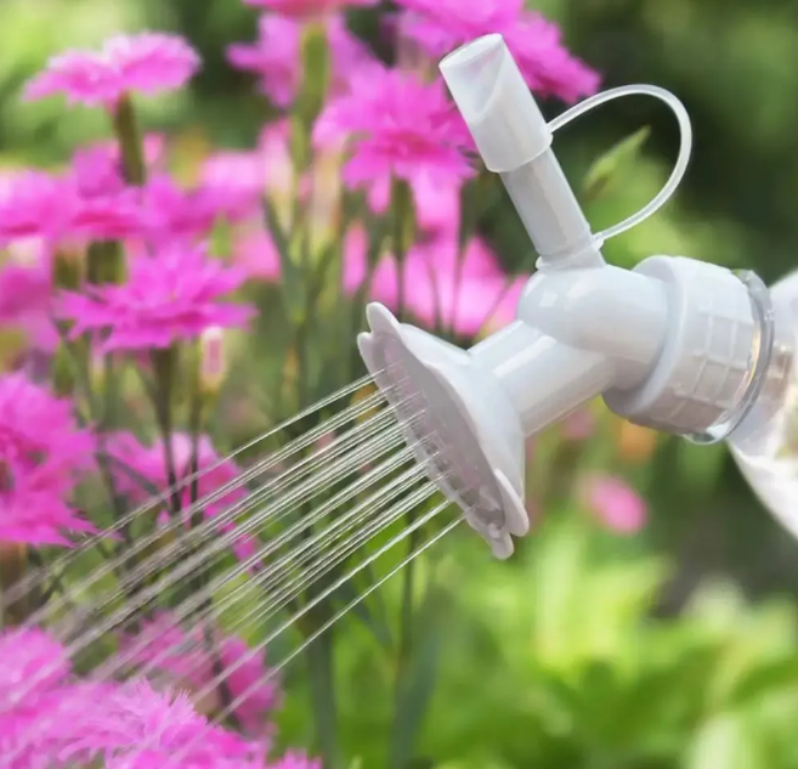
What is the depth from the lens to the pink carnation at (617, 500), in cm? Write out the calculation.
Edges: (587, 477), (639, 529)
Actual size across the view ≈ 2.6 cm
Size in the image = √((639 - 587)² + (529 - 477)²) = 74 px
Focal length ≈ 4910 px
Depth = focal length · actual size / size in the image = 4910 · 2.6 / 74 = 172.5 cm
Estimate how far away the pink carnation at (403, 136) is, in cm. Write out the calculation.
Edges: (315, 128), (467, 129)
Actual size across the view ≈ 3.0 cm
Size in the image = √((467 - 315)² + (129 - 128)²) = 152 px
Depth = focal length · actual size / size in the image = 4910 · 3.0 / 152 = 96.9 cm
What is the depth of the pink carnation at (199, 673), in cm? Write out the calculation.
Edges: (121, 639), (268, 729)
Actual size across the view ≈ 3.4 cm
Size in the image = √((268 - 121)² + (729 - 639)²) = 172 px
Depth = focal length · actual size / size in the image = 4910 · 3.4 / 172 = 97.1 cm
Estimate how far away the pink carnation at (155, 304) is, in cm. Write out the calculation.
Edges: (60, 318), (236, 268)
Actual size across the view ≈ 3.5 cm
Size in the image = √((236 - 60)² + (318 - 268)²) = 183 px
Depth = focal length · actual size / size in the image = 4910 · 3.5 / 183 = 93.9 cm
